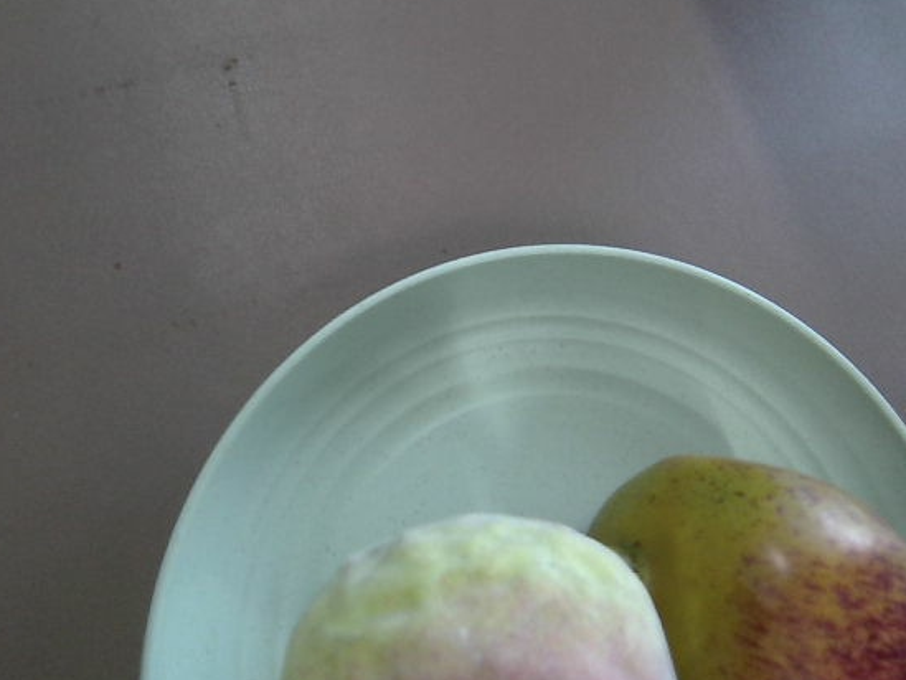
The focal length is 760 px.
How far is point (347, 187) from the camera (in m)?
0.245
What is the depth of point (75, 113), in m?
0.238
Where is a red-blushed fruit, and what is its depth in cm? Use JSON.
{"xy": [784, 595], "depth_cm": 15.7}
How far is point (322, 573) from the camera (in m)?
0.212
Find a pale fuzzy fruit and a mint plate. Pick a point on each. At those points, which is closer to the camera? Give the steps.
Pale fuzzy fruit: pixel (481, 628), depth ≈ 13.0 cm
Mint plate: pixel (373, 481), depth ≈ 21.8 cm
Depths: 13.0 < 21.8
Answer: pale fuzzy fruit
